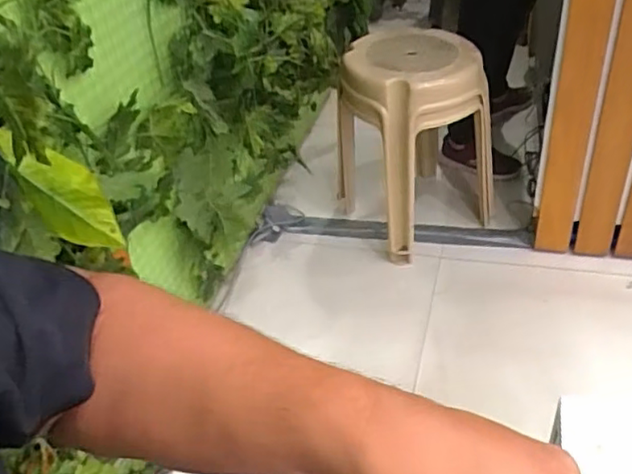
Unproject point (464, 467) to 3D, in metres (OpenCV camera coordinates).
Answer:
(0.064, 0.099, 0.258)

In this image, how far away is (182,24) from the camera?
4.755 ft

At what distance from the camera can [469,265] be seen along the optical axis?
159.2 centimetres

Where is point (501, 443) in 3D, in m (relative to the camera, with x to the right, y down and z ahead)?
(0.084, 0.093, 0.269)

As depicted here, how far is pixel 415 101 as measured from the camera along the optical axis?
1365 mm

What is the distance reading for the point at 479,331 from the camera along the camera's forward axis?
1.533 meters

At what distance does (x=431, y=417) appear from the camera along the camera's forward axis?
276 mm

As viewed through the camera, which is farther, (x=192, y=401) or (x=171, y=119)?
(x=171, y=119)

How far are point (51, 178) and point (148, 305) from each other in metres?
0.546

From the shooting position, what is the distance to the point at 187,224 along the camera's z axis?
1.386 m

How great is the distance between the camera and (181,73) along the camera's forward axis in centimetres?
135.4

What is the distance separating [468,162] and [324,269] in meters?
0.575

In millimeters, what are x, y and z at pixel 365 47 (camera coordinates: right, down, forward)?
(130, -479, 1548)

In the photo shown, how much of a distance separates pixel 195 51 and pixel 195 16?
0.421 ft

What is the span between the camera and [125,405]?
1.175ft

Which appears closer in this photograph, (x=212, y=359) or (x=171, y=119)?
(x=212, y=359)

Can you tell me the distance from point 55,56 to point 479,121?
0.901 metres

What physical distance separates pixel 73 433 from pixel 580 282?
1360 millimetres

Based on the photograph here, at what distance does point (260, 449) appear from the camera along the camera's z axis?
32.1 centimetres

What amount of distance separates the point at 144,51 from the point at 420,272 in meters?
0.833

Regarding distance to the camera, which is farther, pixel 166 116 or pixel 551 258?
pixel 551 258

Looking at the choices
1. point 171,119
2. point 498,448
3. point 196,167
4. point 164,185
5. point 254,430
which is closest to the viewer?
point 498,448

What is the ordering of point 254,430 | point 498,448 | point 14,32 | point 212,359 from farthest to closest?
point 14,32 → point 212,359 → point 254,430 → point 498,448
